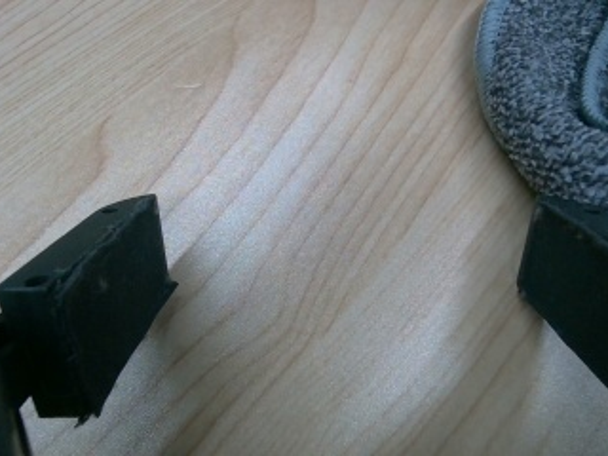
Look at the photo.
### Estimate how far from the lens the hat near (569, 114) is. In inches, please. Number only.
3.9

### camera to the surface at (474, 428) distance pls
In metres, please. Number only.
0.088

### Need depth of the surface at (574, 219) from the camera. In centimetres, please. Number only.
7.1

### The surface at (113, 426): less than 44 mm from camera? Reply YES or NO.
NO

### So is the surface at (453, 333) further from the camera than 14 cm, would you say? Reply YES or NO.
NO

